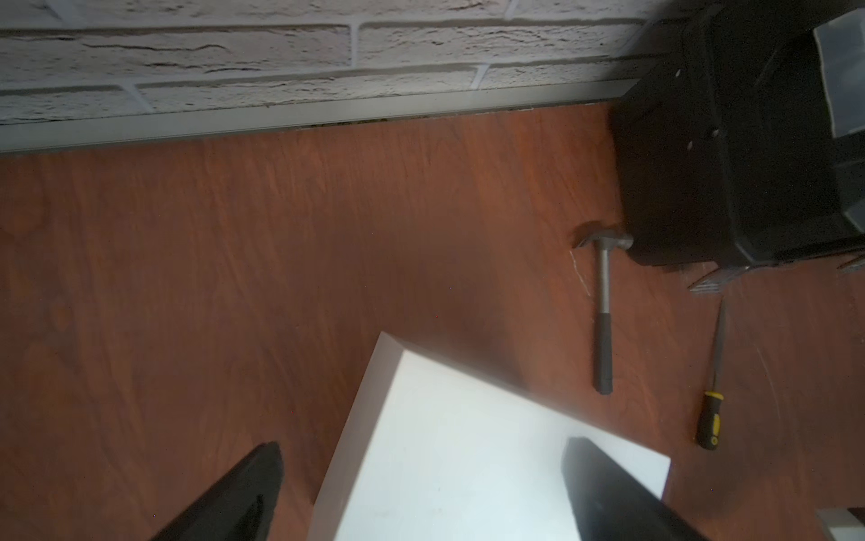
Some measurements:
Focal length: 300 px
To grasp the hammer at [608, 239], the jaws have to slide right.
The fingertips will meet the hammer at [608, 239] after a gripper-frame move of 20.3 cm right, 3.1 cm down and 25.6 cm forward.
